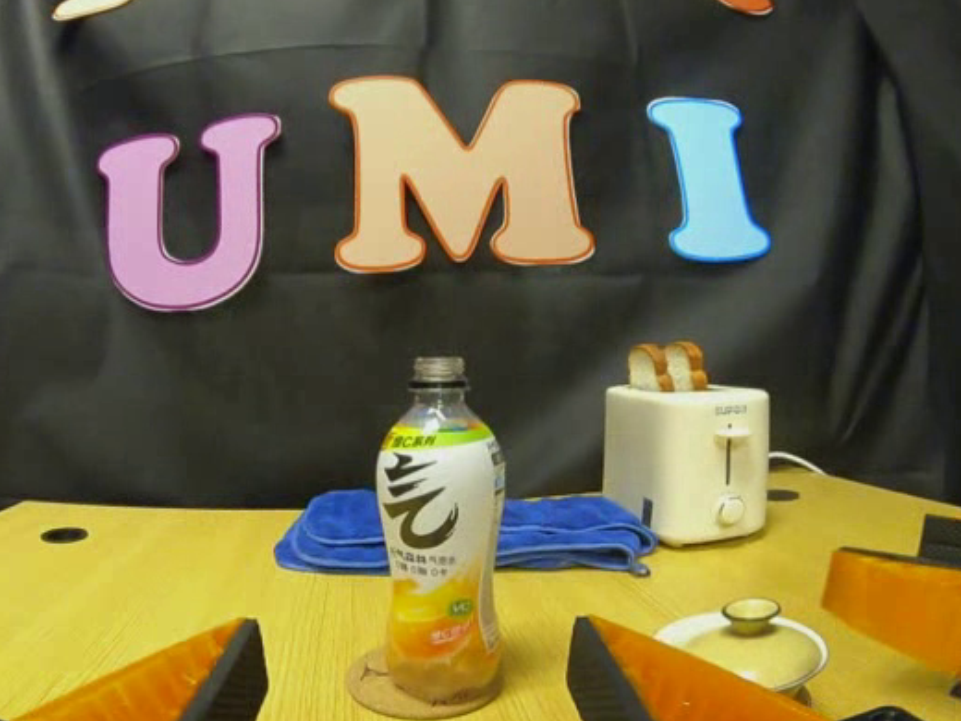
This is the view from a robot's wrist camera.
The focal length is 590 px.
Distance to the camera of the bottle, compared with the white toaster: closer.
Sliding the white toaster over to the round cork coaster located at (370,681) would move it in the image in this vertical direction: down.
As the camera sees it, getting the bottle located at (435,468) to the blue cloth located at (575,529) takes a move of 13.5 cm to the right, 11.7 cm down and 25.6 cm forward.
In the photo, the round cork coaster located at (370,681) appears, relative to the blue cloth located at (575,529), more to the left.
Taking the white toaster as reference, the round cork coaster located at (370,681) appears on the left side in the photo.
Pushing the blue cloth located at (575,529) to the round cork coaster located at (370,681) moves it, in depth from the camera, closer
